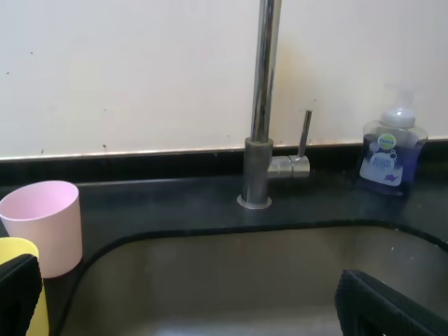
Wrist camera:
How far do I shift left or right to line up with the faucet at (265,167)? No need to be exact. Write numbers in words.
Ten centimetres right.

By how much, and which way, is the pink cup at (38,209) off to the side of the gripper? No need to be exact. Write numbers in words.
Seventeen centimetres left.

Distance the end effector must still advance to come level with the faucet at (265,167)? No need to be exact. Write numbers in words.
Twenty-nine centimetres.

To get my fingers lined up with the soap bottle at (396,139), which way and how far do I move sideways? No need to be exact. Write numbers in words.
Twenty-eight centimetres right.

